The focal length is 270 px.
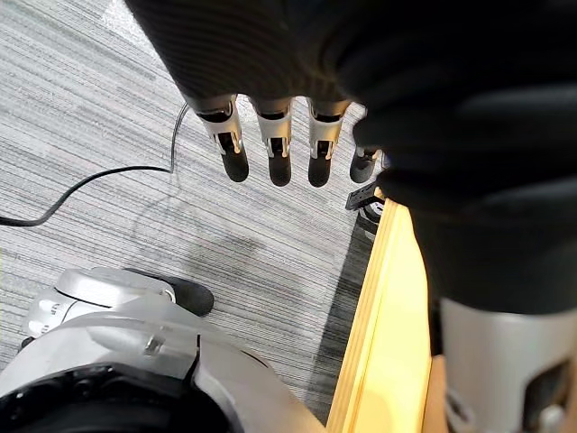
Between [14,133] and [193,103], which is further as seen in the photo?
[14,133]

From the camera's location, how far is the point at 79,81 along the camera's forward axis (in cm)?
52.3

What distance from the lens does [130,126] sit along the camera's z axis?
549 millimetres

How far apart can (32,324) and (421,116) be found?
32.4 cm

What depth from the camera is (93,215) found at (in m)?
0.501

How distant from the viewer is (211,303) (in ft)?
1.832

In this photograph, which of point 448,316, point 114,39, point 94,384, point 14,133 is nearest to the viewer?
point 448,316

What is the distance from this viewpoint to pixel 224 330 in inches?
22.38

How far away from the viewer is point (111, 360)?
0.319ft

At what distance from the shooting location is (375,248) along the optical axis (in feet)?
1.846

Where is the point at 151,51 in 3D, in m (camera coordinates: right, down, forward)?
(-0.311, -0.374, 0.588)

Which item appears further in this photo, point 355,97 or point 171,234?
point 171,234

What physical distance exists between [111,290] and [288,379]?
48.3cm

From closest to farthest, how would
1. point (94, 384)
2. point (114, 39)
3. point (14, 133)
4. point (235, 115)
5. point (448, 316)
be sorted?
point (448, 316), point (94, 384), point (235, 115), point (14, 133), point (114, 39)

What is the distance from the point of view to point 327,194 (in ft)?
2.383

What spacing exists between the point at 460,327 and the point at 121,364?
0.353 feet

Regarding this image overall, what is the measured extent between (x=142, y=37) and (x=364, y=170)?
0.677 m

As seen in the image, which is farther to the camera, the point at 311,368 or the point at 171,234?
the point at 311,368

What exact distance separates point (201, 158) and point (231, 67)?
1.853ft

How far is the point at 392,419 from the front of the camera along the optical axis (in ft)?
1.519

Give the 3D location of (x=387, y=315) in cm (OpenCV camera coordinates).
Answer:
(16.6, 16.5, 49.8)

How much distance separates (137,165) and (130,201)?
0.075 meters

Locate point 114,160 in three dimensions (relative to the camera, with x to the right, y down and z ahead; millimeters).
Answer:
(-352, -126, 529)
